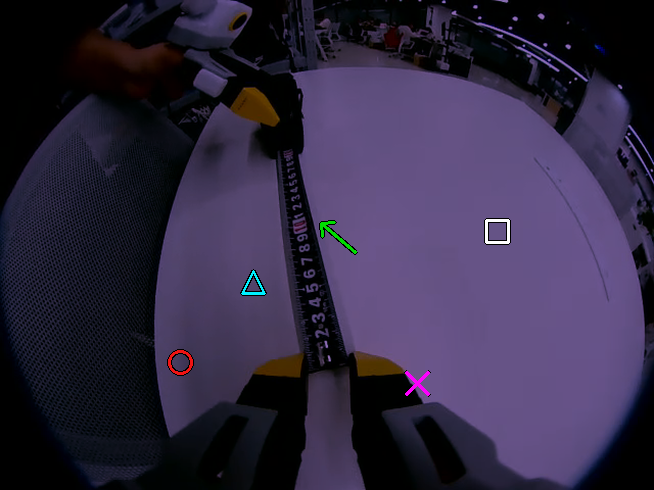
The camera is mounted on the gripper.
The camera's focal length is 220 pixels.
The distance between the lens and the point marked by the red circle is 12.4 centimetres.
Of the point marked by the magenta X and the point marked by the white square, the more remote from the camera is the point marked by the white square.
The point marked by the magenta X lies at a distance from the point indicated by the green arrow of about 14.2 centimetres.
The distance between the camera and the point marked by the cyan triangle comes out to 15.4 centimetres.
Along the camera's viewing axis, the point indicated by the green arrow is 17.6 centimetres out.
